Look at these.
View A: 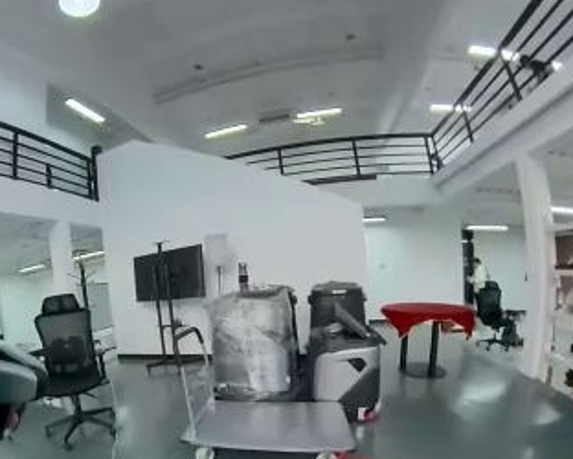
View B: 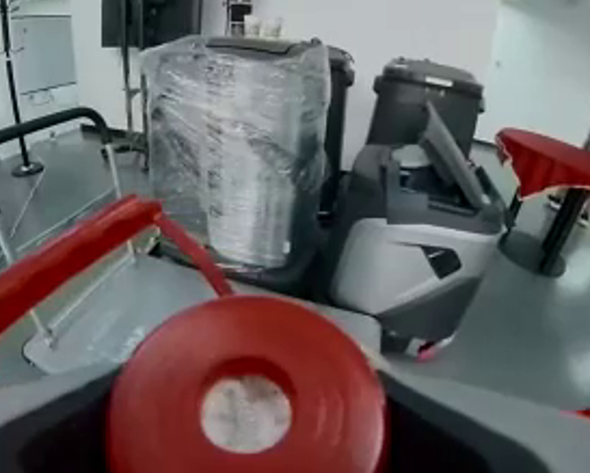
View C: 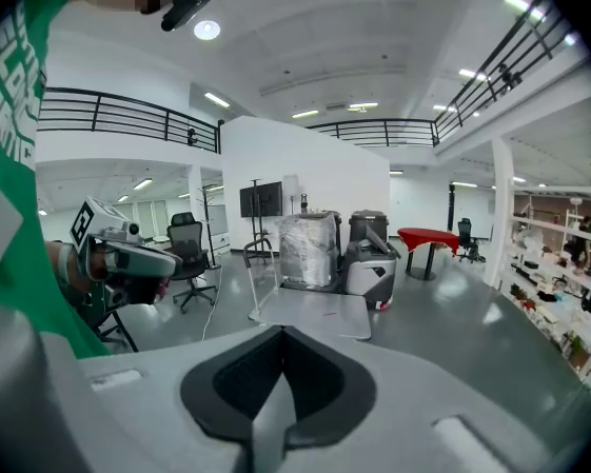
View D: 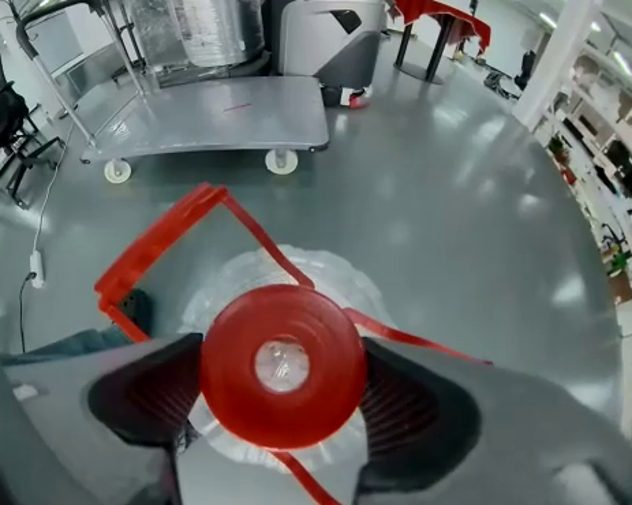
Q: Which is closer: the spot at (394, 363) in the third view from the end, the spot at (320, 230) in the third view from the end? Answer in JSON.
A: {"answer": "spot at (394, 363) in the third view from the end"}
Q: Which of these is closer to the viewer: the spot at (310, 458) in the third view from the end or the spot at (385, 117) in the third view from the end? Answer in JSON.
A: {"answer": "spot at (310, 458) in the third view from the end"}
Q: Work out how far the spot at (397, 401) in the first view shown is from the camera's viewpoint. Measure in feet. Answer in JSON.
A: {"answer_ft": 7.5}
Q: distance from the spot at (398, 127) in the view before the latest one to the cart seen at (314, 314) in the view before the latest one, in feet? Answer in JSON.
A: {"answer_ft": 17.8}
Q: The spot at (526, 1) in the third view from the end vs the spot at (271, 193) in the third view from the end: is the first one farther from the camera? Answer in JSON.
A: {"answer": true}
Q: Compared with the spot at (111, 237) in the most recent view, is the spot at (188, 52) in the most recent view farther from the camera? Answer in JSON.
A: {"answer": true}
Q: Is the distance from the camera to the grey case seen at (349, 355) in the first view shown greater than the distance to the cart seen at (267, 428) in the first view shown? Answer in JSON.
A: {"answer": true}
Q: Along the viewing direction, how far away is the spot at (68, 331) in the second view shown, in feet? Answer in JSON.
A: {"answer_ft": 3.0}
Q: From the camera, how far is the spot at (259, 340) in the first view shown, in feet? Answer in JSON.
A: {"answer_ft": 6.8}
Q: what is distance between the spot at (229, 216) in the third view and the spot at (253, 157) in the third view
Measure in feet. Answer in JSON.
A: {"answer_ft": 5.5}
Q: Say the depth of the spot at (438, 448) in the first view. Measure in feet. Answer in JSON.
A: {"answer_ft": 4.9}
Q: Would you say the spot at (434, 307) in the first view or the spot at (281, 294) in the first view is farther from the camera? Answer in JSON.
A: {"answer": "spot at (434, 307) in the first view"}
